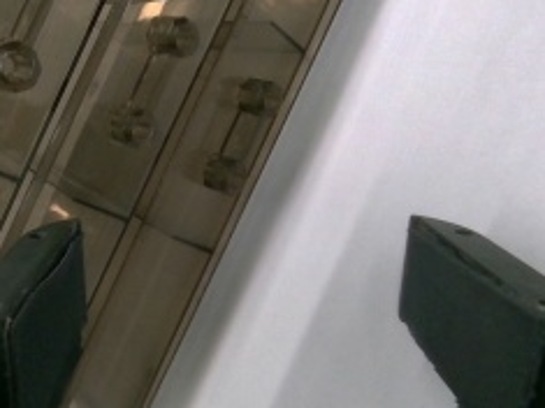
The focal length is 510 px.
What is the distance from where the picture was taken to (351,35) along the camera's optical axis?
0.165 m

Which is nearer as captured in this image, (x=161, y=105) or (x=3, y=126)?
(x=3, y=126)

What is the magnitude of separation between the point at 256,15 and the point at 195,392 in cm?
11.6

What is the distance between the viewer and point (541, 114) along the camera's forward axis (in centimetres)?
12.4

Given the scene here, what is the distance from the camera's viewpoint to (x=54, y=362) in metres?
0.076

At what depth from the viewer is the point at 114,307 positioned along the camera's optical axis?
0.468 feet

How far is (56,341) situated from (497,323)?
0.066 m

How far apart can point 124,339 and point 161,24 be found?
9.2 cm

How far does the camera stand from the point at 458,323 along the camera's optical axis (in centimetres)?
8.3

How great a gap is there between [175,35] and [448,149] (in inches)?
2.93

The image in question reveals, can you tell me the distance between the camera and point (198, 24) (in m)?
0.136

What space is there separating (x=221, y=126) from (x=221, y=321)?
2.38 inches

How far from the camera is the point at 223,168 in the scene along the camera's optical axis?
157mm

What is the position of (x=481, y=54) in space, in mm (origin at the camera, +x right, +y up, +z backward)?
(52, 38, -138)

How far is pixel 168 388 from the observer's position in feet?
0.530

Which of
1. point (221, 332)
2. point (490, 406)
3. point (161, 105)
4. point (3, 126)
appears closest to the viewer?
point (490, 406)

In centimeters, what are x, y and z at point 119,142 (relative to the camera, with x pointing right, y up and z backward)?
(-4.0, 1.6, -12.9)

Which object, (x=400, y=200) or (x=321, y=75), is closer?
(x=400, y=200)

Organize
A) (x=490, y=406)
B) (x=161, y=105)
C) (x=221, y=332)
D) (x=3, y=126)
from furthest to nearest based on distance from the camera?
(x=221, y=332), (x=161, y=105), (x=3, y=126), (x=490, y=406)

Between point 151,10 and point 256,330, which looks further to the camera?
point 256,330

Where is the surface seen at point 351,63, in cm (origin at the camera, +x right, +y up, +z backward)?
(2.3, 4.3, -16.2)

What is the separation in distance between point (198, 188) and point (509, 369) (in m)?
0.100

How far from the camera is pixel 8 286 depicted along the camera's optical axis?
6.8cm
